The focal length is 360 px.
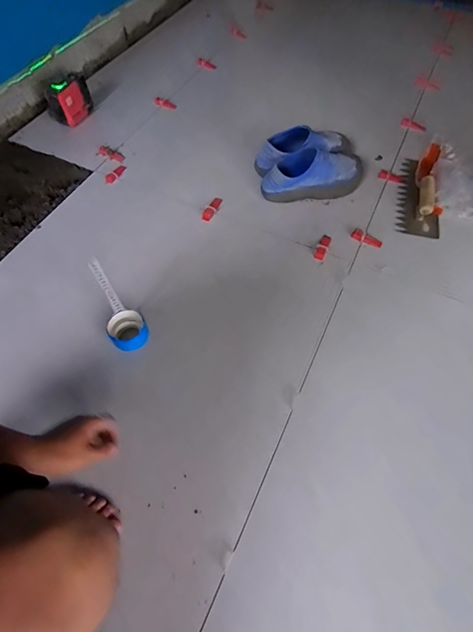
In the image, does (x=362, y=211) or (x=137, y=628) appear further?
(x=362, y=211)

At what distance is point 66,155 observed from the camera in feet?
3.438

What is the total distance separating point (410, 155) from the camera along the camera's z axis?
3.395 ft

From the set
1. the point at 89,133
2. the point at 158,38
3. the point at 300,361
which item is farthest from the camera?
the point at 158,38

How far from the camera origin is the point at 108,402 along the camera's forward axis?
76.1 cm

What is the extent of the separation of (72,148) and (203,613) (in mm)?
1145

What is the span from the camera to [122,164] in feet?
3.318

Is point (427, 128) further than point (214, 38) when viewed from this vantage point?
No

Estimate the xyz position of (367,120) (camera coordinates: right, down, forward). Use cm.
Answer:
(41.0, -61.3, 113.6)

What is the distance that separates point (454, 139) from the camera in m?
1.098

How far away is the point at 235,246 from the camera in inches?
34.77

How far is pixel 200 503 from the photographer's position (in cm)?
59.1

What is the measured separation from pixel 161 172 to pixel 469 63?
118.0 centimetres

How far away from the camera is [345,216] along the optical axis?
920 mm

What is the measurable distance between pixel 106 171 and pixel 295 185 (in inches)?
20.44

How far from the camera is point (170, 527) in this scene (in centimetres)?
57.5

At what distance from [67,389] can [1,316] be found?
0.230 meters

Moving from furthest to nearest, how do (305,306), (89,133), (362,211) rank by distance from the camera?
1. (89,133)
2. (362,211)
3. (305,306)

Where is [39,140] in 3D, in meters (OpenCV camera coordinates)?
(-0.587, -0.521, 1.079)

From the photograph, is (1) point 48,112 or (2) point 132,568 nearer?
(2) point 132,568

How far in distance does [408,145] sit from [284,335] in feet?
2.400

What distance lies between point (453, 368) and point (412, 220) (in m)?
0.391

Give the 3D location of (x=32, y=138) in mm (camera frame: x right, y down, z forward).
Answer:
(-609, -529, 1080)
